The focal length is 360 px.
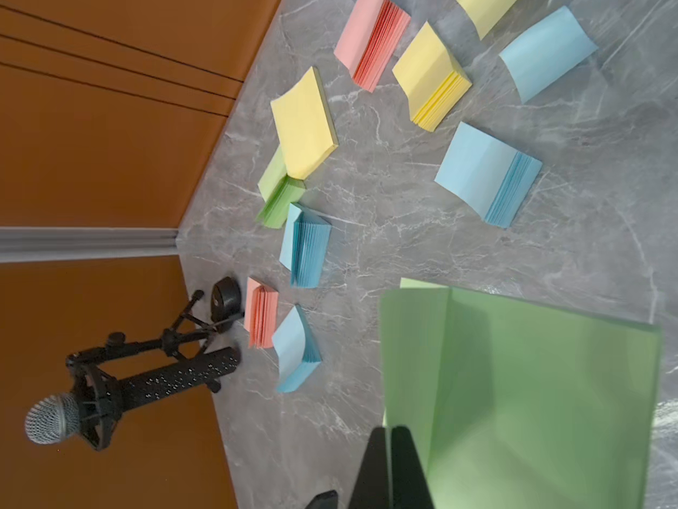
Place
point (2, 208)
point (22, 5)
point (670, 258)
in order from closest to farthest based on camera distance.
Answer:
point (670, 258)
point (22, 5)
point (2, 208)

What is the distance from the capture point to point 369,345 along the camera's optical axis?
39.3 centimetres

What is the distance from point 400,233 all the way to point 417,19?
19.0 centimetres

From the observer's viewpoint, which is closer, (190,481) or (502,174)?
(502,174)

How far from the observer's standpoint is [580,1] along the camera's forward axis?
22.0 cm

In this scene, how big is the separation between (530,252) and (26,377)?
774 mm

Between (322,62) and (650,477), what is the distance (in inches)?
18.39

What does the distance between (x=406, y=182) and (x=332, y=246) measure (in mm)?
128

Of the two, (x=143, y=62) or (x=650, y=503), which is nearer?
(x=650, y=503)

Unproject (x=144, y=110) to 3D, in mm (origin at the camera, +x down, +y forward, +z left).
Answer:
(-214, 616, 300)

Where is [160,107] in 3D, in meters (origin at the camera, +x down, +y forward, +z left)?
(-0.221, 0.620, 0.278)

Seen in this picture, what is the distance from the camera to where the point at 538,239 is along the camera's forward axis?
0.819ft

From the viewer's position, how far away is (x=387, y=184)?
1.193 feet

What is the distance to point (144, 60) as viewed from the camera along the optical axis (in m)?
0.552

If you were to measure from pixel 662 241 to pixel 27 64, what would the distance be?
69.7 cm

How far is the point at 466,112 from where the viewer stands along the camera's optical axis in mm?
292

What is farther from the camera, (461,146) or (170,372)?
(170,372)

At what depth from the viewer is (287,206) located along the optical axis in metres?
0.483

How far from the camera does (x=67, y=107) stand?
22.52 inches

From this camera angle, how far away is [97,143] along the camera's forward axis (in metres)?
0.637

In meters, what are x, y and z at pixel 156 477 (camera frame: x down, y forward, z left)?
(0.344, 0.671, 0.294)

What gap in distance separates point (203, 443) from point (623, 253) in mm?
735

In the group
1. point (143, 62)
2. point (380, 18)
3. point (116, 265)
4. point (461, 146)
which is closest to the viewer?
point (461, 146)
